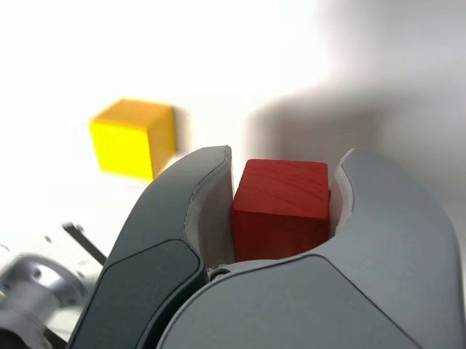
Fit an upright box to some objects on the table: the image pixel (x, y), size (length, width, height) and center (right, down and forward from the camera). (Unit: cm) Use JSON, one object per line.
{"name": "yellow cube", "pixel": [132, 138], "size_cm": [4.0, 3.7, 4.1], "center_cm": [-6.3, -2.7, 19.3]}

